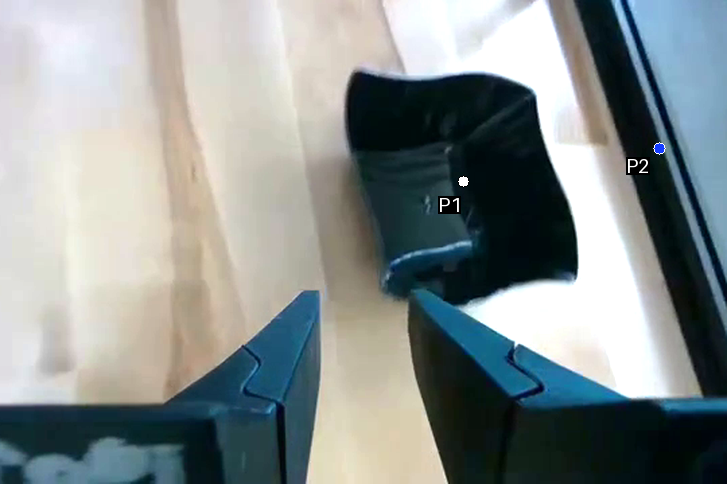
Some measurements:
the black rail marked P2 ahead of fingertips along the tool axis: 13 cm.
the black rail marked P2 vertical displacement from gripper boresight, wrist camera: Up by 2 cm.
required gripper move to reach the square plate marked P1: Right by 5 cm, up by 1 cm, forward by 10 cm.
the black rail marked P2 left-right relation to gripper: Right.
